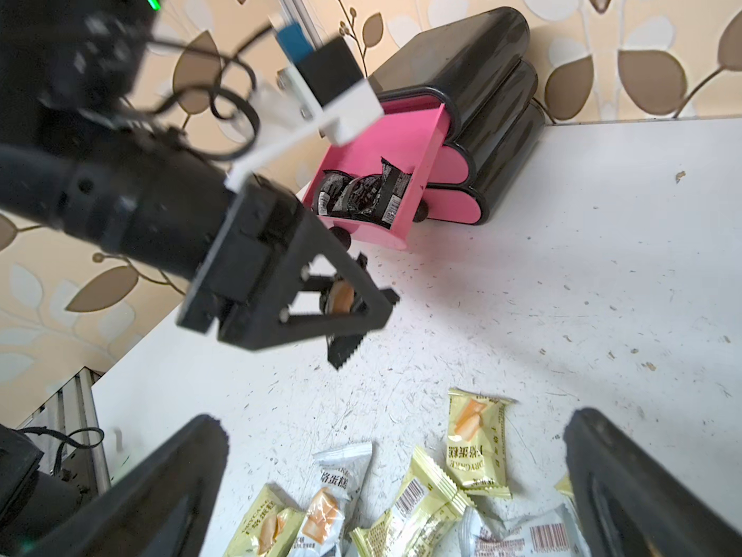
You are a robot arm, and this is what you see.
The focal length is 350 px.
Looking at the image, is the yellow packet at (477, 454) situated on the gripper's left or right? For alignment with the yellow packet at (477, 454), the direction of travel is right.
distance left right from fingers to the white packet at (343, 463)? Measured left/right from the fingertips, the white packet at (343, 463) sits 0.040 m left.
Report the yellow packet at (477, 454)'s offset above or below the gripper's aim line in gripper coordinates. The up/down offset of the yellow packet at (477, 454) from the tool axis, in the gripper frame, is 0.166 m down.
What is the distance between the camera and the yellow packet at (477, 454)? Looking through the camera, the yellow packet at (477, 454) is about 0.263 m away.
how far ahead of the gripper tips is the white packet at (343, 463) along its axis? The fingertips would draw level with the white packet at (343, 463) after a forward move of 0.136 m.
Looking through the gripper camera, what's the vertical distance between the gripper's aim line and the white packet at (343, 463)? In the wrist view, the vertical jog that puts the tool tip in line with the white packet at (343, 463) is 0.225 m down.
